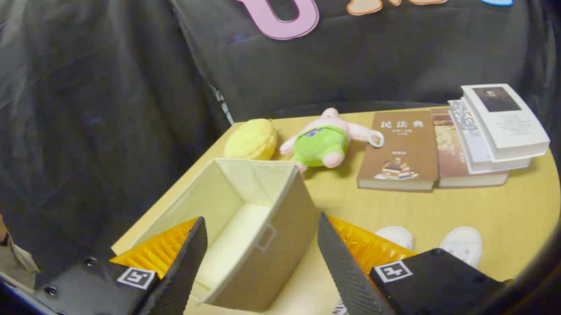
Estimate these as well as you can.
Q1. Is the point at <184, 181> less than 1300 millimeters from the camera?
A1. yes

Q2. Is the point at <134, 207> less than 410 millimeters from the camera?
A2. no

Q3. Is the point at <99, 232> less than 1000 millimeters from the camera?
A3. yes

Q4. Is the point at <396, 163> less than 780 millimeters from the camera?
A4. yes

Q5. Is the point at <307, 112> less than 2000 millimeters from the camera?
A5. yes

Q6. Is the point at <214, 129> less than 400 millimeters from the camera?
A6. no

